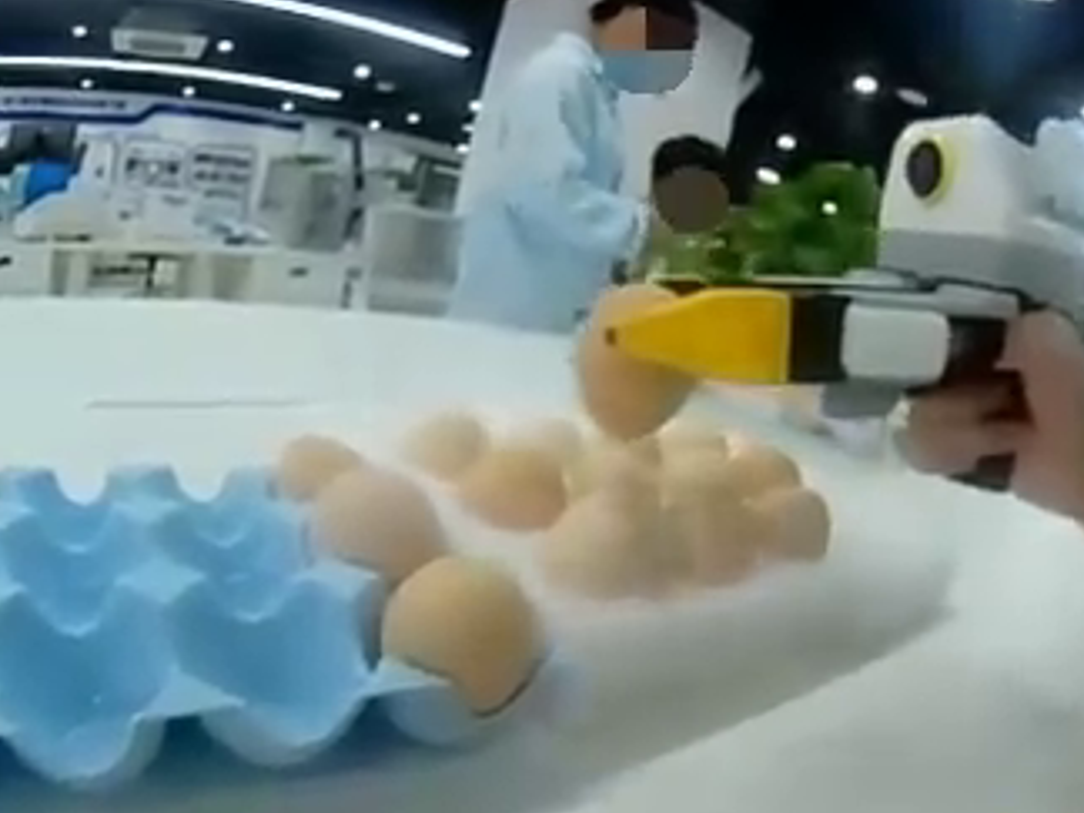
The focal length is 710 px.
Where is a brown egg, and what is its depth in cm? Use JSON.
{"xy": [463, 623], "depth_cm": 15.8}
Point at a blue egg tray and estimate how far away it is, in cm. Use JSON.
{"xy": [38, 623], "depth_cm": 11.8}
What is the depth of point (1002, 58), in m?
2.806
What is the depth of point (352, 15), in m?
3.815
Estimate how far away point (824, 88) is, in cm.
377.7
